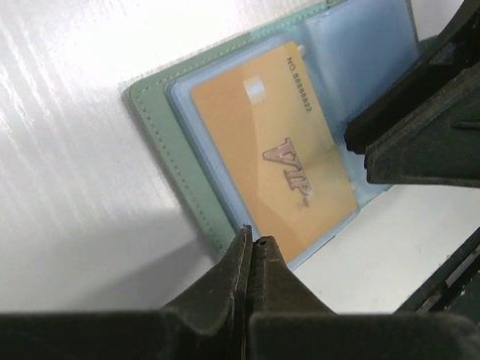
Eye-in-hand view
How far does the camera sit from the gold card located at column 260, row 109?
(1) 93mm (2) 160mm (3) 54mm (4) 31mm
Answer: (2)
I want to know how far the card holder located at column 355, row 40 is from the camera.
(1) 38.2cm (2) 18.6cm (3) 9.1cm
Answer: (2)
